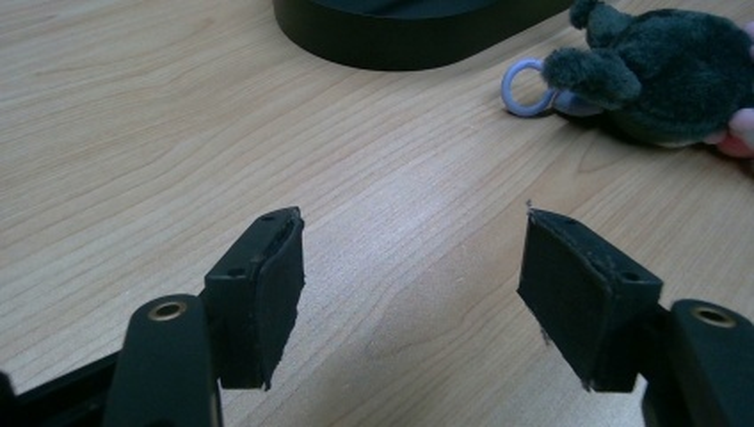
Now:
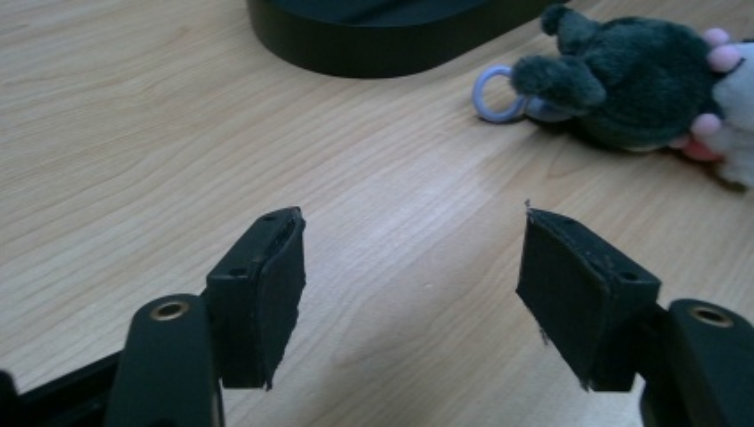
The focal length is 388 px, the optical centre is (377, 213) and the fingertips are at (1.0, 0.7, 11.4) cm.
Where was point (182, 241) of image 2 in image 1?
[212, 230]
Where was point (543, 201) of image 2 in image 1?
[574, 196]
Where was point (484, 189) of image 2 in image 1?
[514, 183]
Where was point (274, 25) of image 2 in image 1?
[299, 17]
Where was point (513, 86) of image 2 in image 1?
[543, 79]
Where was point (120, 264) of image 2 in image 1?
[151, 252]
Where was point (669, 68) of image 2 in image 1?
[709, 61]
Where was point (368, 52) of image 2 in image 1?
[396, 44]
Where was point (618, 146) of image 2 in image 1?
[650, 141]
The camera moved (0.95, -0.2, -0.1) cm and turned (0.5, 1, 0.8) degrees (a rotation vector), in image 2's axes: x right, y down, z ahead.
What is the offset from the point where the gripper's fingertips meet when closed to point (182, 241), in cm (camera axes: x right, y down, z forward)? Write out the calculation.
In image 1: (212, 230)
Lens distortion: small
Without the rotation = (212, 230) rotated by (-0.5, -1, -0.8) degrees = (204, 236)
Shift in x = 204 − 182 = 22 px
Pixels from centre = 204 − 377 = -173 px
Depth = (focal length × move right − pixels from centre × move ahead) ÷ shift = (388 × 0.95 − (-173) × (-0.1)) ÷ 22 = (368.6 − 17.3) ÷ 22 = 351.3 ÷ 22 = 16.0 cm
Right of the camera = (x − centre x) × depth ÷ focal length = (182 − 377) × 16.0 ÷ 388 = -8.0 cm
Down from the camera = (y − centre y) × depth ÷ focal length = (241 − 213) × 16.0 ÷ 388 = 1.2 cm
Offset = (right, down, depth) − fingertips = (-8.0, 1.2, 16.0) − (1.0, 0.7, 11.4) = (-9.0, 0.5, 4.6) cm
Between the fingers? no
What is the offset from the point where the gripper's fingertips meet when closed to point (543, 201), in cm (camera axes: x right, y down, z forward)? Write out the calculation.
In image 1: (574, 196)
Lens distortion: small
Without the rotation = (574, 196) rotated by (-0.5, -1, -0.8) degrees = (565, 197)
Shift in x = 565 − 543 = 22 px
Pixels from centre = 565 − 377 = 188 px
Depth = (focal length × move right − pixels from centre × move ahead) ÷ shift = (388 × 0.95 − 188 × (-0.1)) ÷ 22 = (368.6 − (-18.8)) ÷ 22 = 387.4 ÷ 22 = 17.6 cm
Right of the camera = (x − centre x) × depth ÷ focal length = (543 − 377) × 17.6 ÷ 388 = 7.5 cm
Down from the camera = (y − centre y) × depth ÷ focal length = (201 − 213) × 17.6 ÷ 388 = -0.5 cm
Offset = (right, down, depth) − fingertips = (7.5, -0.5, 17.6) − (1.0, 0.7, 11.4) = (6.5, -1.2, 6.2) cm
Between the fingers? no
